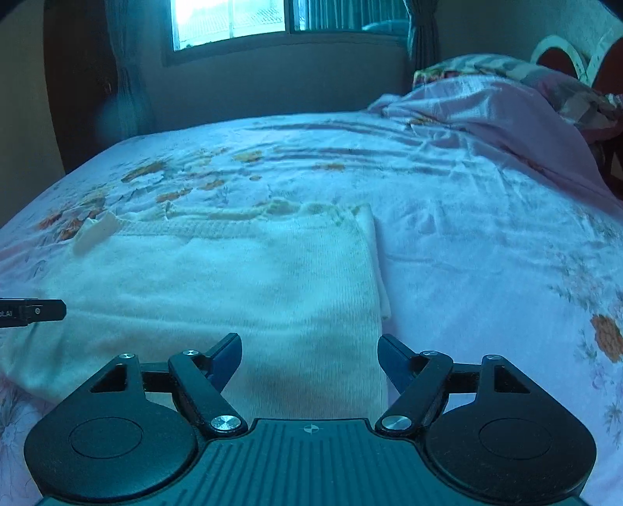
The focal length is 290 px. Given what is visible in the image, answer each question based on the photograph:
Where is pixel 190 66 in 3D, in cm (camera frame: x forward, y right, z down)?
(144.4, -78.4, -132.7)

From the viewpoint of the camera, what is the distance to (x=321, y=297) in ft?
0.72

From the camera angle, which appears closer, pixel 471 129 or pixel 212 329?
pixel 212 329

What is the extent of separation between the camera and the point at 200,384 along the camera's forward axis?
7.2 cm

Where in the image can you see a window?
(233,19)

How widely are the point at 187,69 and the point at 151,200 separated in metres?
1.68

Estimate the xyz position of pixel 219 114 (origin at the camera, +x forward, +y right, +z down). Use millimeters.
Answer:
(1626, -590, -1001)

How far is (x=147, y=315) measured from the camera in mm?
210

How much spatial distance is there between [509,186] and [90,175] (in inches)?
42.69

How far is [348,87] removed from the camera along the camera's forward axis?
1.54 meters

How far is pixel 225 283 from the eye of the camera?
246 millimetres

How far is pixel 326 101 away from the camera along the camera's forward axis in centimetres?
158.8

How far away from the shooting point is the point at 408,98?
0.79 meters

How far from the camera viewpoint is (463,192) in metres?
0.38

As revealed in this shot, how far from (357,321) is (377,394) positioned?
0.177ft

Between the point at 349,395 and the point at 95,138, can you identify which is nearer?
the point at 349,395

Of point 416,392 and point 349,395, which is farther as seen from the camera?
point 349,395

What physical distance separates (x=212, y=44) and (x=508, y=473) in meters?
2.12
